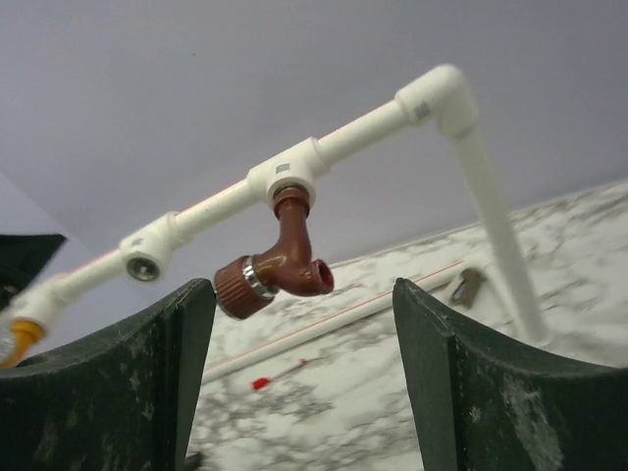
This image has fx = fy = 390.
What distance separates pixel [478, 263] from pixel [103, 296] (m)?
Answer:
0.875
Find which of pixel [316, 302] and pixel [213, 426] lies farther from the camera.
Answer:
pixel [316, 302]
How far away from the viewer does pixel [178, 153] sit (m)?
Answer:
0.740
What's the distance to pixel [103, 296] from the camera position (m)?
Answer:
0.961
